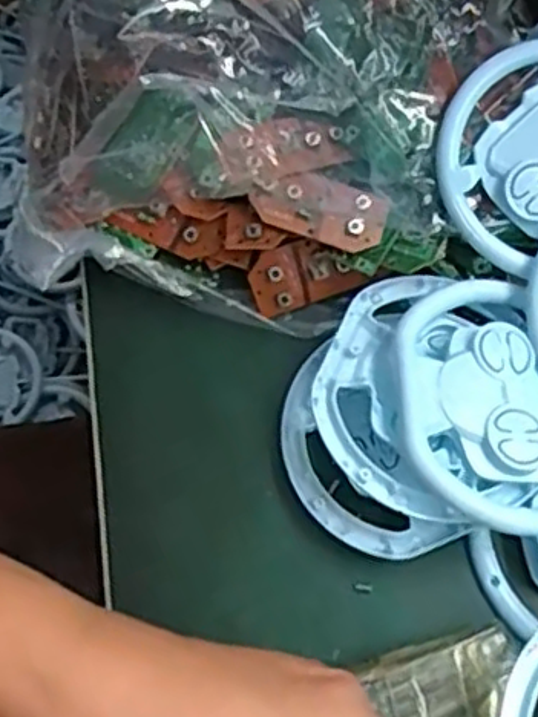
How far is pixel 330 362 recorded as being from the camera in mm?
365

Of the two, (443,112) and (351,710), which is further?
(443,112)

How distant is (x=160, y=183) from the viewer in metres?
0.391

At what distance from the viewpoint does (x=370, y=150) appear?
1.246 ft

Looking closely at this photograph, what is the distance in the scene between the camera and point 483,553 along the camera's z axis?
1.181 feet

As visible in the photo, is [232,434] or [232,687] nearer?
[232,687]

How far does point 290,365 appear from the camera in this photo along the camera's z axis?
0.393 metres

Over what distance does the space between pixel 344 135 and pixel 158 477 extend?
16.6cm

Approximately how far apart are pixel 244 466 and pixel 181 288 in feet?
0.274

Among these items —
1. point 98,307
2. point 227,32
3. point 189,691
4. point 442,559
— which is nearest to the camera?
point 189,691

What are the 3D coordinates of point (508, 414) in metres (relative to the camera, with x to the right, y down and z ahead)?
(0.093, 0.021, 0.344)

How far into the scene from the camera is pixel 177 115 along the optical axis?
38.5 cm

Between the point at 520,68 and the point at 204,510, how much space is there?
0.760 feet

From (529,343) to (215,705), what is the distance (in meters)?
0.188

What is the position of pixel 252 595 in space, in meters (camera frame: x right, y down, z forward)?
(-0.006, 0.093, 0.370)

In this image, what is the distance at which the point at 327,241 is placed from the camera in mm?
382

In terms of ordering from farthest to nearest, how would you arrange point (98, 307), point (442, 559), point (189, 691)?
point (98, 307) → point (442, 559) → point (189, 691)

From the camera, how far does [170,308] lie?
402 mm

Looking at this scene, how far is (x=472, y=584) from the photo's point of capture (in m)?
0.361

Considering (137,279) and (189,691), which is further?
(137,279)

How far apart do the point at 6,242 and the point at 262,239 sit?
56.9 cm

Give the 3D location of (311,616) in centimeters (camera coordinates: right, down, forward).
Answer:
(1.8, 10.1, 36.9)

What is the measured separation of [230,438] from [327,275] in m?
0.083
